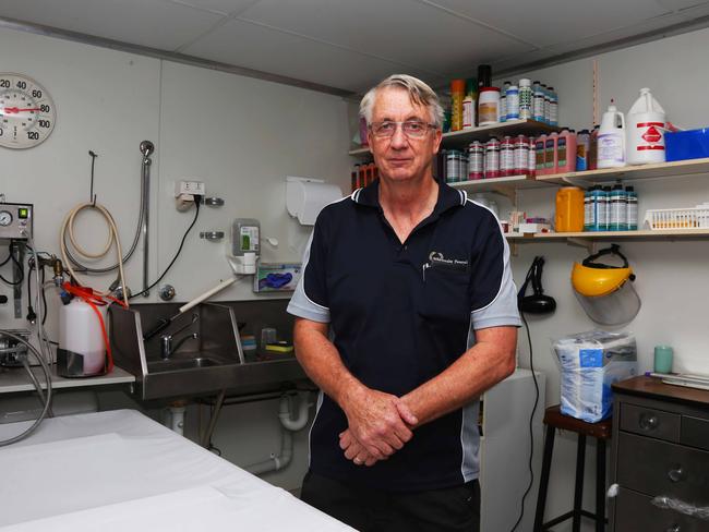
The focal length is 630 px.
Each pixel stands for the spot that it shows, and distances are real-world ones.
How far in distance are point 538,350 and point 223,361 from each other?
153cm

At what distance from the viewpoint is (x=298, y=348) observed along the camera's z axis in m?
1.70

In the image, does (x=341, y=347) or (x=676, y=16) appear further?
(x=676, y=16)

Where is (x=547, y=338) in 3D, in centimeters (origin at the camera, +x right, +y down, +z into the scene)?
(94, 35, 308)

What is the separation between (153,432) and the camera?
75.4 inches

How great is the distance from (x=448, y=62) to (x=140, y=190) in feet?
5.18

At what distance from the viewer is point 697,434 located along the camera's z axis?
216cm

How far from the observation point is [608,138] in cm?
248

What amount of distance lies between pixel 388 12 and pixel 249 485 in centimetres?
182

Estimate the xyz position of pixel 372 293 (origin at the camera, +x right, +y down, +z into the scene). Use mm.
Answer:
(45, 69, 1569)

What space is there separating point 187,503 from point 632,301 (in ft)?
6.96

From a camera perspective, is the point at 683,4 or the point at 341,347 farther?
the point at 683,4

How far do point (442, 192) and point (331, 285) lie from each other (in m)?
0.38

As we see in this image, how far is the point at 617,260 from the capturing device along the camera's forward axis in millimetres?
2789

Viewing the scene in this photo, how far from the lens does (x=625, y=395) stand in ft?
7.74

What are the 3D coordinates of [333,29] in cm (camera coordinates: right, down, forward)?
(-9, -98, 262)

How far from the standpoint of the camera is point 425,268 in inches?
61.7

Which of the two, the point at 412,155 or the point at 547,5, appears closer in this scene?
the point at 412,155

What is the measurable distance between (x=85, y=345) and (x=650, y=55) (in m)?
2.59

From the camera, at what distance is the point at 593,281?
263 cm

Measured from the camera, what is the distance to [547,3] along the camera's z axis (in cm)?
233

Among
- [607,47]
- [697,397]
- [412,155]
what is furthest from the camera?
[607,47]

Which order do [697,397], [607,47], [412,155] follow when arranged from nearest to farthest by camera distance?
1. [412,155]
2. [697,397]
3. [607,47]
